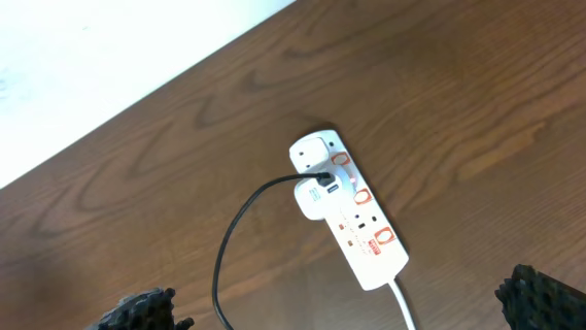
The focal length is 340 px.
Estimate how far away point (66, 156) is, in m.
0.54
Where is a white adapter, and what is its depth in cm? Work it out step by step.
Position in the image: (335, 200)
Edge pixels: (301, 140), (385, 284)
Apparent span = √((385 − 301)² + (284 − 140)²) = 167 px
Physical span ≈ 20.5 cm
Depth = focal length × physical span ÷ apparent span = 340 × 20.5 ÷ 167 = 41.7 cm
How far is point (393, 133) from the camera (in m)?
0.45
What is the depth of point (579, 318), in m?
0.07
